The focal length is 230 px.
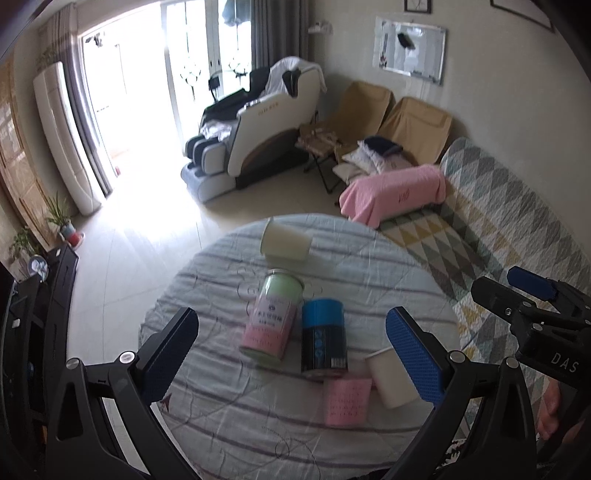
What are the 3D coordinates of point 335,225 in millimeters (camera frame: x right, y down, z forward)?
(105, -41, 515)

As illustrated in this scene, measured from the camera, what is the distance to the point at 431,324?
1.114ft

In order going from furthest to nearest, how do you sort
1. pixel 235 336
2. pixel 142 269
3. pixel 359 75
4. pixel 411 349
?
pixel 359 75
pixel 142 269
pixel 235 336
pixel 411 349

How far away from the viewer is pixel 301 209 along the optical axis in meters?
1.725

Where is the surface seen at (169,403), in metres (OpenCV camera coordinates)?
(-0.186, 0.247, 0.249)

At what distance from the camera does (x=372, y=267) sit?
1.423ft

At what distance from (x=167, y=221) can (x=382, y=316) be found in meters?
1.740

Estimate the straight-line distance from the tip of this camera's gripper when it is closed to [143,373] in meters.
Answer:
0.089

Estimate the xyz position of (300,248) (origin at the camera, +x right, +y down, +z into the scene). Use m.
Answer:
(0.018, 0.009, 0.413)

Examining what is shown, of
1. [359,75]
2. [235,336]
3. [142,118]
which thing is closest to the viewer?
[235,336]

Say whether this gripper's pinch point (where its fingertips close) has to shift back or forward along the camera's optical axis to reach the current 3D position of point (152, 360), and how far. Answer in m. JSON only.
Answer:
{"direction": "back", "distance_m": 0.065}

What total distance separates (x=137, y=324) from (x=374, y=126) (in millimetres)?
2141

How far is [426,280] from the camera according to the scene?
407mm

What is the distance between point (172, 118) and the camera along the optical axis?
6.893ft

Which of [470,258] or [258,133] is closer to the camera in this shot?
[470,258]

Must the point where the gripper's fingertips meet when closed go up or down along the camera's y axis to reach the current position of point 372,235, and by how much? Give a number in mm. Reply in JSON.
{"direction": "up", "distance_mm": 53}

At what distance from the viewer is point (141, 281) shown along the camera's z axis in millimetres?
1238

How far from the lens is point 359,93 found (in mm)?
1605

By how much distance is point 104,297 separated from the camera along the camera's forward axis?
1.122m

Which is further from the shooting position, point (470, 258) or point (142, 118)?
point (142, 118)

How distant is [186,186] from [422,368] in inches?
88.26

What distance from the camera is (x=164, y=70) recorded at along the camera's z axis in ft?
5.531

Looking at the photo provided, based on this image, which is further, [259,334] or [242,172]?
[242,172]

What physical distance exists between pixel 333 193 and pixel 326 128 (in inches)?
24.96

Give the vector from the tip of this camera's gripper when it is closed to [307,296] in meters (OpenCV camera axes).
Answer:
(0.031, 0.059, 0.263)

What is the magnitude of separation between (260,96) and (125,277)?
2004 millimetres

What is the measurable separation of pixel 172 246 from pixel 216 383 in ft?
4.562
